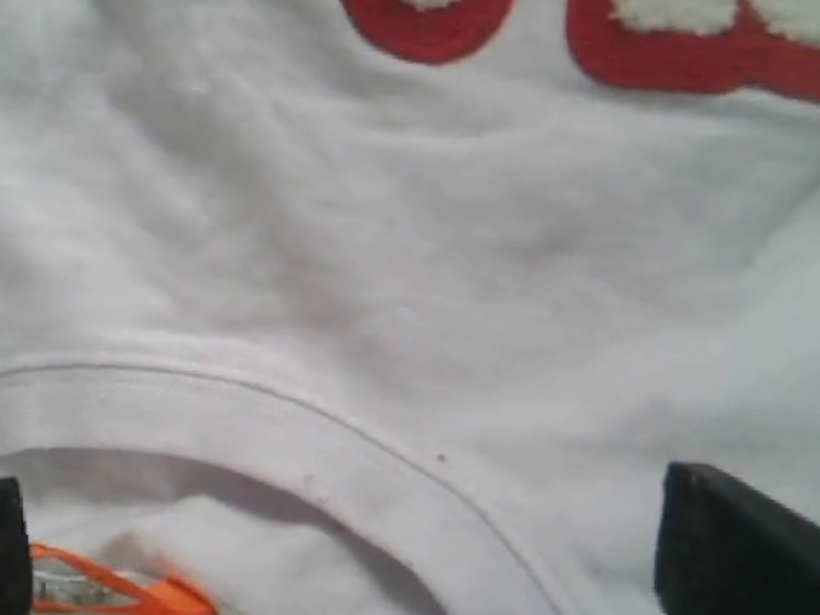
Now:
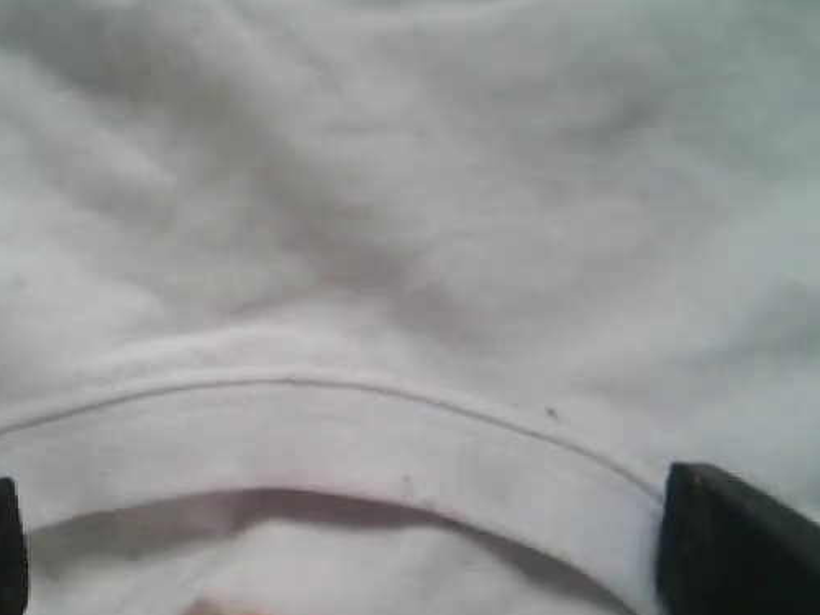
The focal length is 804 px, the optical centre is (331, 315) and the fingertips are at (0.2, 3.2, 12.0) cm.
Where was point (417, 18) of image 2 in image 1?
[407, 142]
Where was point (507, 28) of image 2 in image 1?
[471, 161]
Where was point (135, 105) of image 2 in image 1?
[193, 162]
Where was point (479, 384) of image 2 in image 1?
[392, 423]
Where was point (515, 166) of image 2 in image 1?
[457, 262]
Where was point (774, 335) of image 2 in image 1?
[639, 438]
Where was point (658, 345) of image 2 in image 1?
[541, 426]
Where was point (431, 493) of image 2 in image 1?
[326, 494]
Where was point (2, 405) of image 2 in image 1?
[40, 350]
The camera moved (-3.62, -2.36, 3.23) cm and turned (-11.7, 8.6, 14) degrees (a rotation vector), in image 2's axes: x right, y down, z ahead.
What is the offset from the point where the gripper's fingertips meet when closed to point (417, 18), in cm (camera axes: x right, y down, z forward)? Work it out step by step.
Match in image 1: (407, 142)
Lens distortion: small
Without the rotation = (407, 142) rotated by (11.7, -8.6, -14) degrees = (220, -39)
Parallax in x = 220 - 417 = -197 px
Pixels from centre = 220 - 331 = -111 px
Depth = (focal length * move right - pixels from centre * move ahead) / parallax = (804 * (-3.62) - (-111) * 3.23) / (-197) = (-2910.48 - (-358.53)) / (-197) = -2551.95 / (-197) = 13.0 cm
Right of the camera = (x - centre x) * depth / focal length = (417 - 331) * 13.0 / 804 = 1.4 cm
Down from the camera = (y - centre y) * depth / focal length = (18 - 315) * 13.0 / 804 = -4.8 cm
Offset = (right, down, depth) - fingertips = (1.4, -4.8, 13.0) - (0.2, 3.2, 12.0) = (1.2, -8.0, 1.0) cm
Between the fingers? no
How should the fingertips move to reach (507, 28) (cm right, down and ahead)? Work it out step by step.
Match in image 1: (471, 161)
Lens distortion: small
Without the rotation = (471, 161) rotated by (11.7, -8.6, -14) degrees = (291, -31)
Parallax in x = 291 - 507 = -216 px
Pixels from centre = 291 - 331 = -40 px
Depth = (focal length * move right - pixels from centre * move ahead) / parallax = (804 * (-3.62) - (-40) * 3.23) / (-216) = (-2910.48 - (-129.2)) / (-216) = -2781.28 / (-216) = 12.9 cm
Right of the camera = (x - centre x) * depth / focal length = (507 - 331) * 12.9 / 804 = 2.8 cm
Down from the camera = (y - centre y) * depth / focal length = (28 - 315) * 12.9 / 804 = -4.6 cm
Offset = (right, down, depth) - fingertips = (2.8, -4.6, 12.9) - (0.2, 3.2, 12.0) = (2.6, -7.8, 0.9) cm
Between the fingers? no
